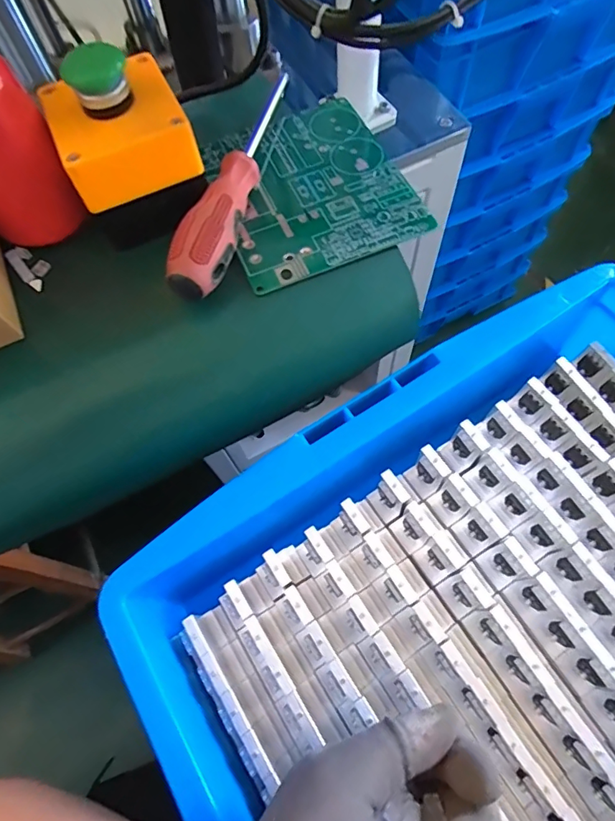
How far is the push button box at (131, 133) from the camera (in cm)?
28.5
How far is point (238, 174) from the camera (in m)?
0.293
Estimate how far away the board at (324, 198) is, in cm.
32.7
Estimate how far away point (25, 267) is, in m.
0.304
